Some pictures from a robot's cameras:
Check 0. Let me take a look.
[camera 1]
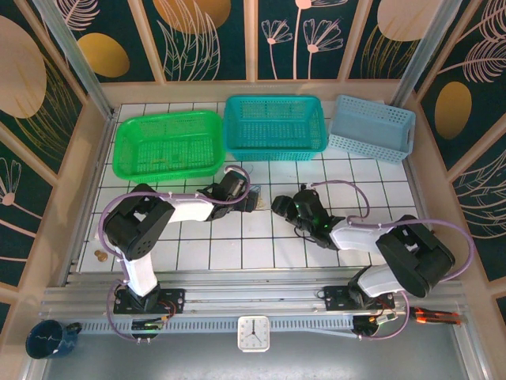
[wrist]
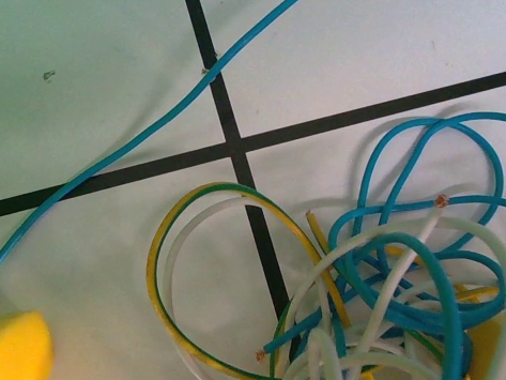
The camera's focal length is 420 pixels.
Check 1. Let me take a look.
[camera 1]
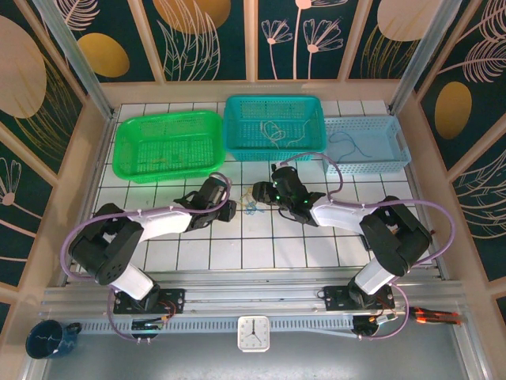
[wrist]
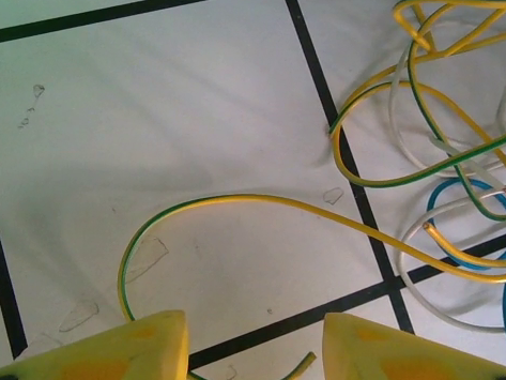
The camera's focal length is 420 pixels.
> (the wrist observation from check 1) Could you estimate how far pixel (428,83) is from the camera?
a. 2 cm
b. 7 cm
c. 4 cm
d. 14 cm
d
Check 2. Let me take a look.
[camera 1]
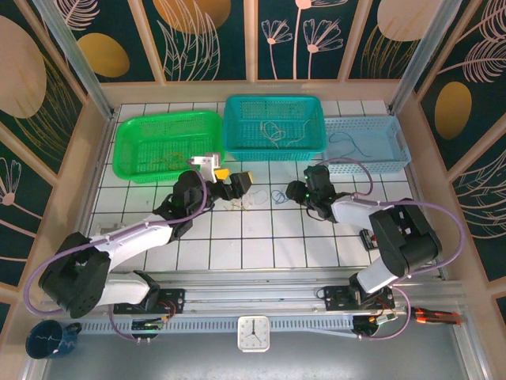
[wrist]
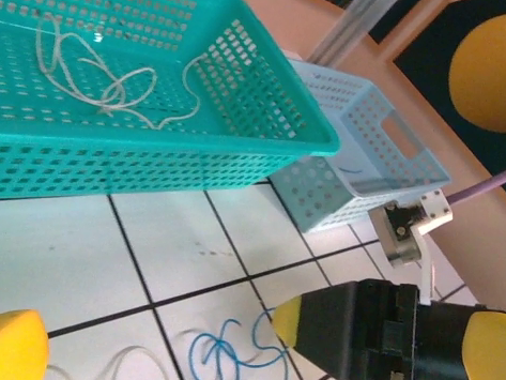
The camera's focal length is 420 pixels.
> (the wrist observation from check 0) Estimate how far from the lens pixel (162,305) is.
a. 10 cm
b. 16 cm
a
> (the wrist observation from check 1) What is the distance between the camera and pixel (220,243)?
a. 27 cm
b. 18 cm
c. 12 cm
c
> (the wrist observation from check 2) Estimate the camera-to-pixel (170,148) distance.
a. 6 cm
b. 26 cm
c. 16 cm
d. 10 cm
b
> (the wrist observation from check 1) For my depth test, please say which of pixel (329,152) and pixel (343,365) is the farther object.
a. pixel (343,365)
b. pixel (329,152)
b
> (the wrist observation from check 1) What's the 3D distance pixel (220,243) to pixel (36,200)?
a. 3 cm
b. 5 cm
b
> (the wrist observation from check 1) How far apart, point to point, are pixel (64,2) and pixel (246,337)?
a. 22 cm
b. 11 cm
b
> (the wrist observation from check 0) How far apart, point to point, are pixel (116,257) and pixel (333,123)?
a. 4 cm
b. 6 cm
b
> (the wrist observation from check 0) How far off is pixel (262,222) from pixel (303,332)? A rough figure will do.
3 cm
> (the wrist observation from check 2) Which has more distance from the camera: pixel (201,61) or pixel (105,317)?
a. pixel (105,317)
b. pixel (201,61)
b
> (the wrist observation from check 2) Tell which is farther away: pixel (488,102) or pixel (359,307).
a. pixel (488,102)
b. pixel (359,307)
a
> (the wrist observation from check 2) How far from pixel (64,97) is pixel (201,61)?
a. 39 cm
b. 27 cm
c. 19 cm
c
